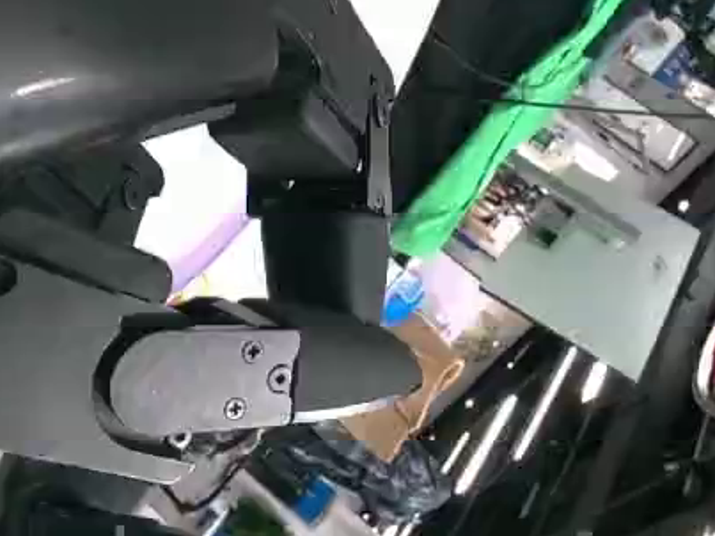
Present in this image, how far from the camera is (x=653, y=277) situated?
5.035ft

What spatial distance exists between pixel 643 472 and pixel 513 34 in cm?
387.9

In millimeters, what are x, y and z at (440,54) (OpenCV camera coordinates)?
(102, -267, 883)

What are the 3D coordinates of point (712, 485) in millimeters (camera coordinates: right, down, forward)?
(1715, 1062, 3542)

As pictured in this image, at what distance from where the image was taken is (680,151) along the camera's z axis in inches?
229.69

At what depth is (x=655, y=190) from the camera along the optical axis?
5.874m

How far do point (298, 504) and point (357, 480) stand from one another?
3.656 metres

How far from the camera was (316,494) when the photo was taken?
5338 millimetres

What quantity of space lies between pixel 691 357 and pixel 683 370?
0.090 meters

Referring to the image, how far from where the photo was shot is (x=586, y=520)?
4054 mm

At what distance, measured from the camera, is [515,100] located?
0.878m

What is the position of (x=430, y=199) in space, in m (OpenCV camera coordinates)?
(0.100, -0.097, 1.003)

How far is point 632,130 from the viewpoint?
582.5cm

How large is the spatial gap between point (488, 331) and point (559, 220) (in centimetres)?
472.3

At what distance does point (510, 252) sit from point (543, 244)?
8.3cm

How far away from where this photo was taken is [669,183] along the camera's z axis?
5.873 metres

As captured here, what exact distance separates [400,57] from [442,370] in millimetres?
1006

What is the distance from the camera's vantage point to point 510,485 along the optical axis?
5.099m
